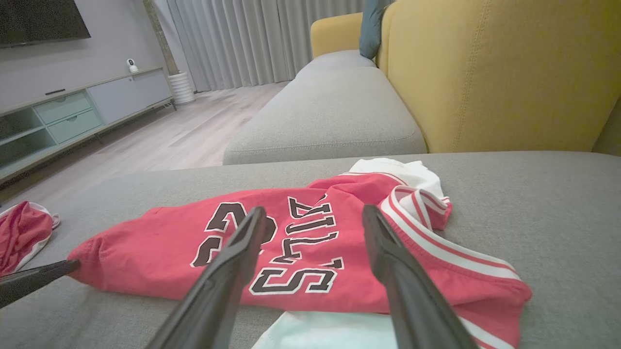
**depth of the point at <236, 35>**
I'd estimate 334.9 cm.

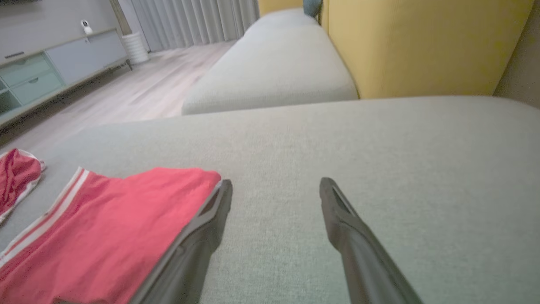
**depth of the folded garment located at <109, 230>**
I'd estimate 22.4 cm.

